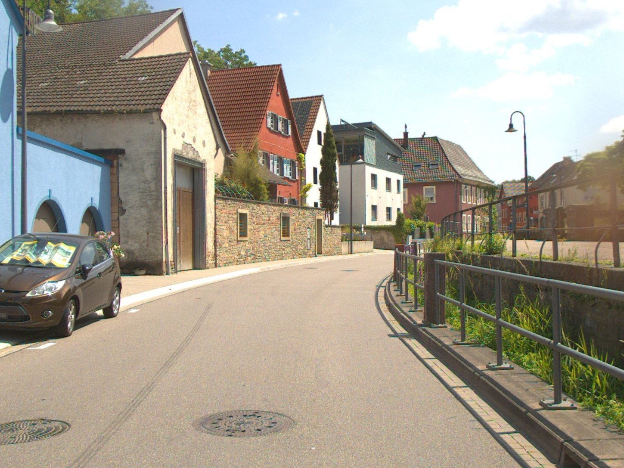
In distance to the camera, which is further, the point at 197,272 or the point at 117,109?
the point at 197,272

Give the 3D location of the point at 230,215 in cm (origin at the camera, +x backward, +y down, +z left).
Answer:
(-3134, -81, 369)

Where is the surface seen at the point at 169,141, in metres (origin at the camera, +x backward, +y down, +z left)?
(-25.00, -3.19, 5.11)

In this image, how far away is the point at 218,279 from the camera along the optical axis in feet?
78.3

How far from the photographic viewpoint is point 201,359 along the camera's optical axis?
8766 millimetres

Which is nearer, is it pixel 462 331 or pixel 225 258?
pixel 462 331

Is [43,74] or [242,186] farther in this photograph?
[242,186]

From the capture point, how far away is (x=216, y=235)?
2978cm

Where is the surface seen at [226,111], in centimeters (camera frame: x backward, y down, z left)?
(-4300, -722, 529)

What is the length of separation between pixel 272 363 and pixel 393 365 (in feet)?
4.79

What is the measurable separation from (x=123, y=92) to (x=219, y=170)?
1175 centimetres

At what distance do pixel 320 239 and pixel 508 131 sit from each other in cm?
1795

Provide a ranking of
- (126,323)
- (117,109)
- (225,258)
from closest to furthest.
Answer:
(126,323)
(117,109)
(225,258)

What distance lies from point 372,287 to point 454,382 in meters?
13.1

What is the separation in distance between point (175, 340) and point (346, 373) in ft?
11.0

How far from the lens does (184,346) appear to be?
972 cm

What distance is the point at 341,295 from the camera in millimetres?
17877

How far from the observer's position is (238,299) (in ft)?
54.8

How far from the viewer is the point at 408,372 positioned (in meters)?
7.96

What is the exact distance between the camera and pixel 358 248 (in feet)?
167

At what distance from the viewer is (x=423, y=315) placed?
12266mm

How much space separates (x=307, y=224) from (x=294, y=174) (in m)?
6.57

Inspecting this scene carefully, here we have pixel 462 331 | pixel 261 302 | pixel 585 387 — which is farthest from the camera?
pixel 261 302
